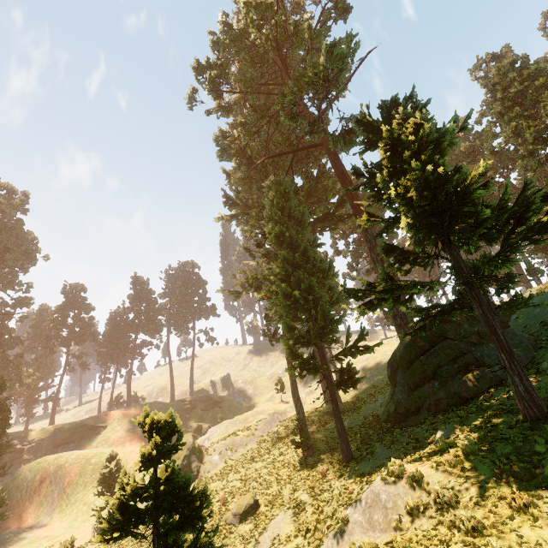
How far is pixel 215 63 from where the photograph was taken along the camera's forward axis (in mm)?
26578

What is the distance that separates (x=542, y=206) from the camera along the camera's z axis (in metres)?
11.5

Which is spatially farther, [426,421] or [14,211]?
[14,211]

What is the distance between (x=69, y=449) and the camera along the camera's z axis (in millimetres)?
45531

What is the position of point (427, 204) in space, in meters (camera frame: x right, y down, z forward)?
(5.90, -2.68, 10.52)

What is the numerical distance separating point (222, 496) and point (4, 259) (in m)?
58.4

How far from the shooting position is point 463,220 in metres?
10.9

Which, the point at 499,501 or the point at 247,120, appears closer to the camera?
the point at 499,501

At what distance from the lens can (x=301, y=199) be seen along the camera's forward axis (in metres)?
32.9

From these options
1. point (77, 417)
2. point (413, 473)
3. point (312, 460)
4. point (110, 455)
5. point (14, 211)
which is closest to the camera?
point (413, 473)

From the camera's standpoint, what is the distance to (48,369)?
211 feet

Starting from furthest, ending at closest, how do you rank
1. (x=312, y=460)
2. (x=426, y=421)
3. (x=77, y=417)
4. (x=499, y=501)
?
(x=77, y=417) → (x=312, y=460) → (x=426, y=421) → (x=499, y=501)

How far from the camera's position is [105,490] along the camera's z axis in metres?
27.6

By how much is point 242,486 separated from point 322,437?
8300mm

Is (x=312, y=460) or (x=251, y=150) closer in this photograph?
(x=312, y=460)

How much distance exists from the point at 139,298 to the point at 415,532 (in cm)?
6883

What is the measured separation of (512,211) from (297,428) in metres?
20.5

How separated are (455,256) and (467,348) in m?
8.65

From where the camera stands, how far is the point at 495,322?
35.3 ft

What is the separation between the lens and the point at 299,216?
24.4 m

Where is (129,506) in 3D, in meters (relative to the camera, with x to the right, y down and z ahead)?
(-3.29, 5.30, 6.24)

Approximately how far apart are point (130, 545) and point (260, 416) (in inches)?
754

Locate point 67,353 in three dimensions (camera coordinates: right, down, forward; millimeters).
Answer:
(-45564, 17452, 60375)
